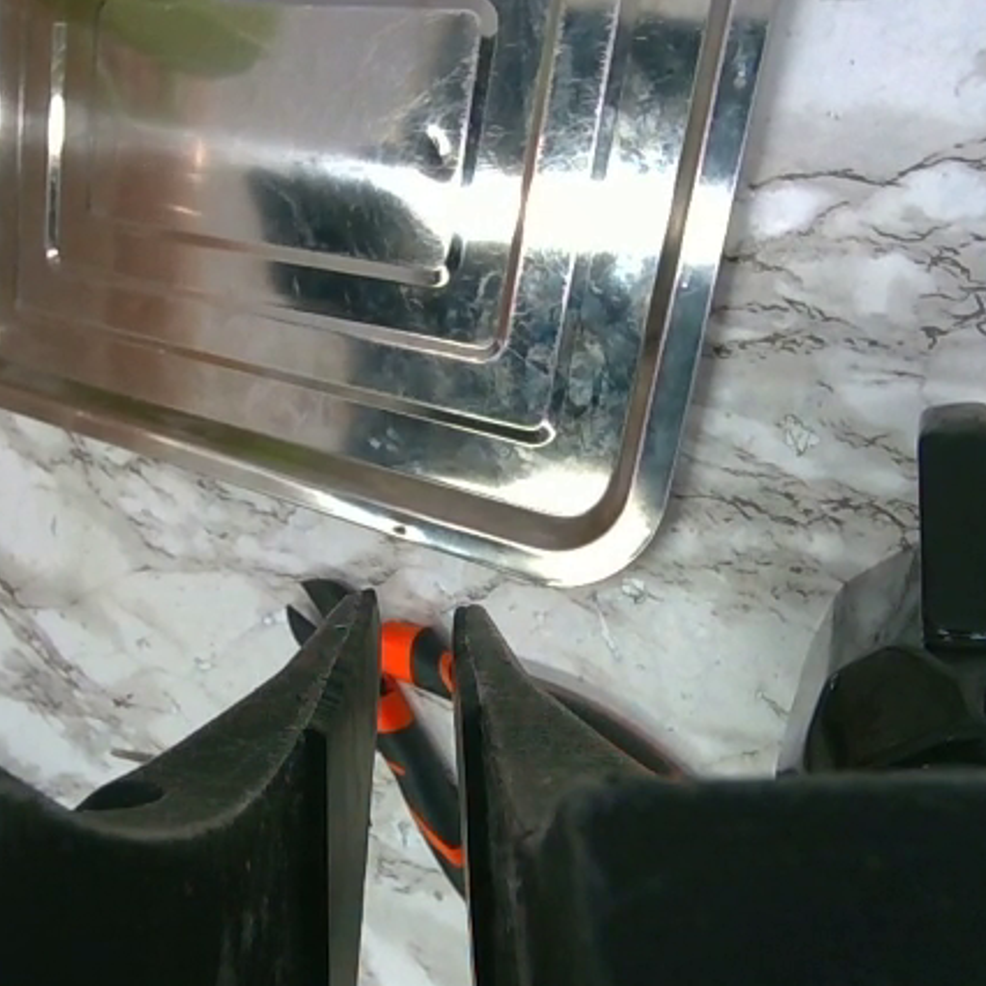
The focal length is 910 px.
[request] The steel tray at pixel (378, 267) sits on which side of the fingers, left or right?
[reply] Left, as far as I can tell.
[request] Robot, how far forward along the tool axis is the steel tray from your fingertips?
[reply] About 18.3 cm along the axis.
